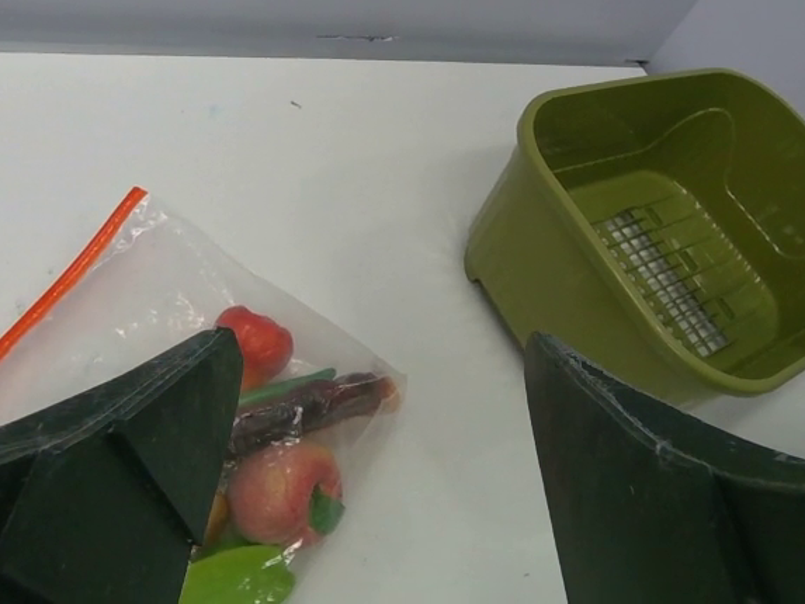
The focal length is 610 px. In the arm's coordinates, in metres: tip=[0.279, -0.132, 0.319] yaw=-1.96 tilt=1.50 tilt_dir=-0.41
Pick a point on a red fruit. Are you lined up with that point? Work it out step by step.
Red fruit: pixel (284, 483)
Going straight down, the gripper lands at: (246, 547)
Error right in the image ≈ 0.015 m
Error up in the image ≈ 0.032 m
Image right, in the arm's axes = (cos(yaw), sin(yaw)) = (cos(-1.96), sin(-1.96)) = (-0.379, -0.925)
Image up, in the arm's axes = (-sin(yaw), cos(yaw)) = (0.925, -0.379)
Move = error right × image right + error up × image up = 0.015 × (-0.379, -0.925) + 0.032 × (0.925, -0.379) = (0.024, -0.026) m
Goal = tip + move = (0.279, -0.132) + (0.024, -0.026) = (0.303, -0.158) m
Length of the move = √(0.024² + (-0.026)²) = 0.035 m
Lined up (within 0.02 m)? 0.035 ≥ 0.02, so no
